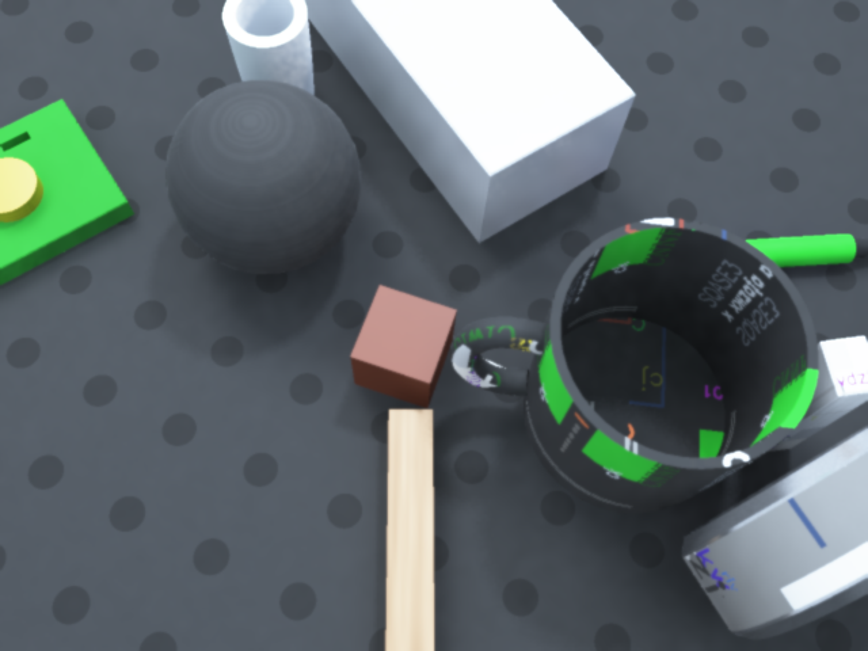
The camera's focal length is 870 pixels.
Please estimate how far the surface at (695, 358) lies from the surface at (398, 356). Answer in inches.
4.5

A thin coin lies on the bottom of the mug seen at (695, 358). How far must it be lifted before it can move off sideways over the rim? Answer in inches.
2.7

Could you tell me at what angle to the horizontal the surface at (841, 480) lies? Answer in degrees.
14

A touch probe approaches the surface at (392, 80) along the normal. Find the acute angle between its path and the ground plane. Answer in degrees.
0

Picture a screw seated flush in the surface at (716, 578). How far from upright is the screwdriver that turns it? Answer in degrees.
82

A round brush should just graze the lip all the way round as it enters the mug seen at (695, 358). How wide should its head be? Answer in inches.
2.9

